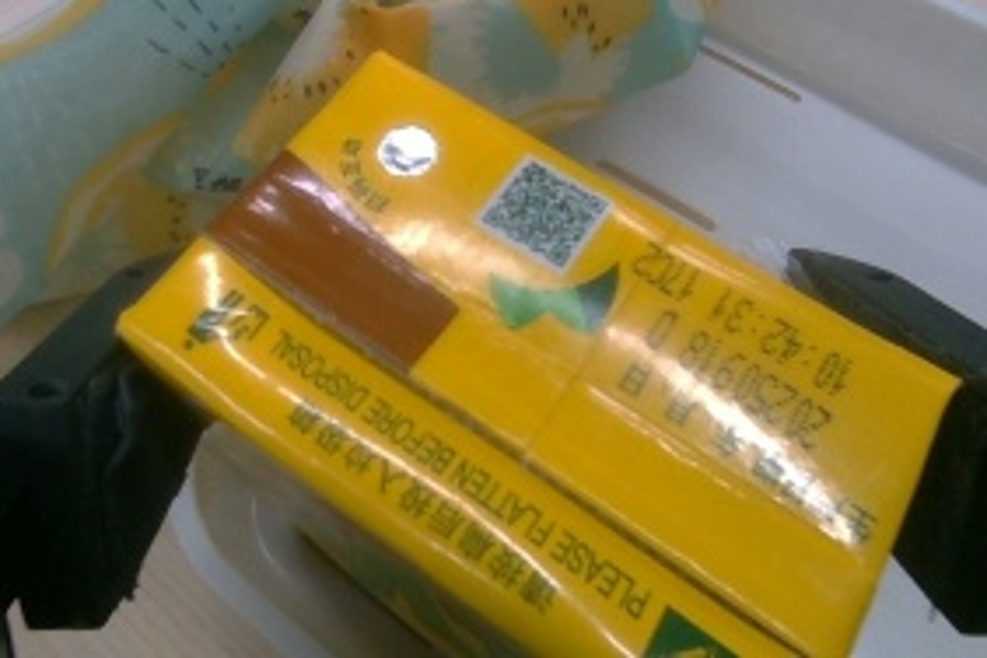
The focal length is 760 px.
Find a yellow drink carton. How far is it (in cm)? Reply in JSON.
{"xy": [540, 344], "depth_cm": 6.8}
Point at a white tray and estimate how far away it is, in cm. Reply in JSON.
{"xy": [908, 96], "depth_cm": 20.9}
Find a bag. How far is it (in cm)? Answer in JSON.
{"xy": [33, 82], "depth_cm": 10.9}
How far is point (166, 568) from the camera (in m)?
0.160
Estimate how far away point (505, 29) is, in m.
0.129
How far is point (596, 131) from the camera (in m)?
0.214
